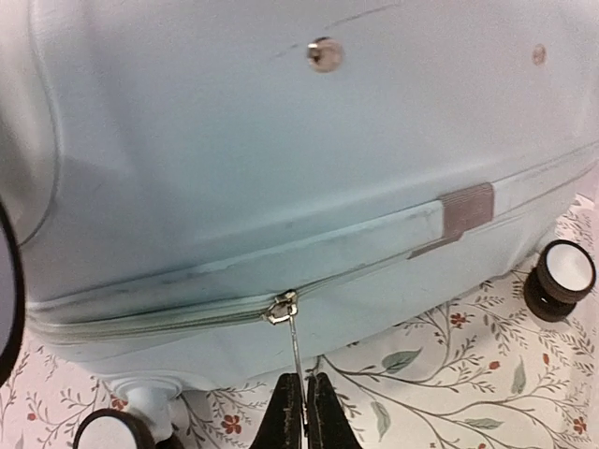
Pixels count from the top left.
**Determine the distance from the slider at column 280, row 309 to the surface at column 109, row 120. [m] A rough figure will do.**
approx. 0.09 m

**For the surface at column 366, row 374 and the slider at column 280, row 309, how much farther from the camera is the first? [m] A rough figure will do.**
approx. 0.08 m

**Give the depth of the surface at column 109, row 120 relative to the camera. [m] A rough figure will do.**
approx. 0.07 m

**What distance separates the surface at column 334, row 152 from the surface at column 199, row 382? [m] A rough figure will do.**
approx. 0.15 m

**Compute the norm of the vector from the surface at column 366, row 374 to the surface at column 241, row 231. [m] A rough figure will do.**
approx. 0.16 m

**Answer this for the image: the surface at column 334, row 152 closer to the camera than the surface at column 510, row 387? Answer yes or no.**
yes

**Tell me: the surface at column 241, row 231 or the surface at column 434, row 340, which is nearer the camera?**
the surface at column 241, row 231

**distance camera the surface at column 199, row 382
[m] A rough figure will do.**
approx. 0.17 m

